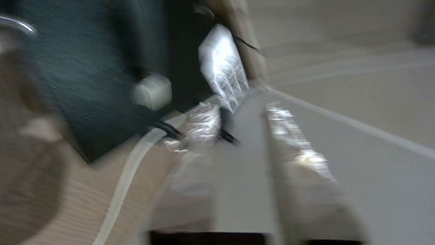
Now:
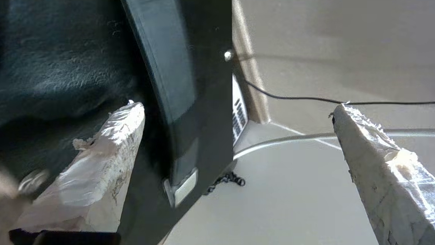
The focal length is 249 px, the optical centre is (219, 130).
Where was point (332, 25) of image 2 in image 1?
out of view
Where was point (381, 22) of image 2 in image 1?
out of view
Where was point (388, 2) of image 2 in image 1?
out of view
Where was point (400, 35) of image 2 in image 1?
out of view
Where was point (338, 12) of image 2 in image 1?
out of view
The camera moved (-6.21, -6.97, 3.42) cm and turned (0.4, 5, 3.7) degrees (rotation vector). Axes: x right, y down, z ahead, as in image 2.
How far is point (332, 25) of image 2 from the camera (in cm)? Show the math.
Same point in image 1: out of view, so can't triangulate
Estimated depth ≈ 27.7 cm
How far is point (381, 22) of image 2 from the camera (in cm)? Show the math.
Same point in image 1: out of view, so can't triangulate
Estimated depth ≈ 24.7 cm
